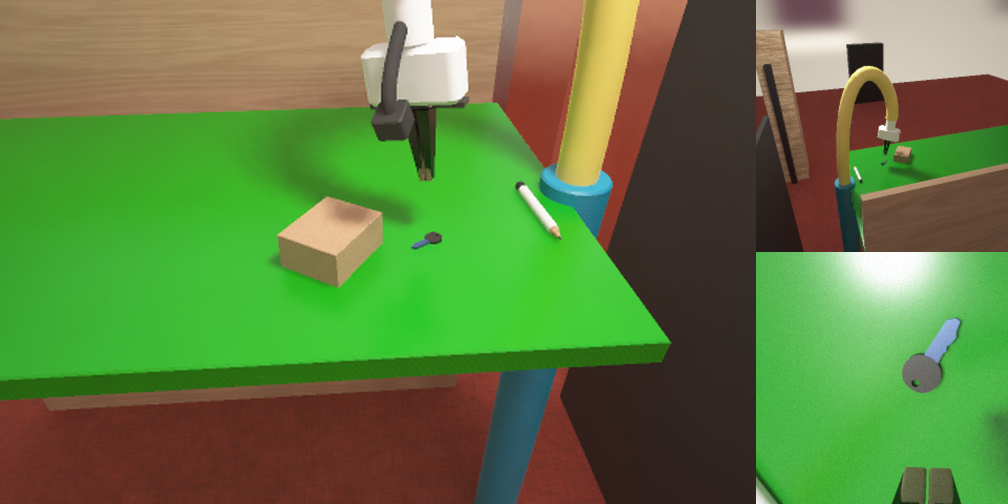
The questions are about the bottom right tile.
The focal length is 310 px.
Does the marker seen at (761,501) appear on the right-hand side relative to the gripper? No.
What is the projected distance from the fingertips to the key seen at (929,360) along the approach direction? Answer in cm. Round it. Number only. 7
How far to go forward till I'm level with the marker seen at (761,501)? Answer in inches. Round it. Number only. 3
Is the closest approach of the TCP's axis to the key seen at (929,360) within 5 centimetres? Yes.
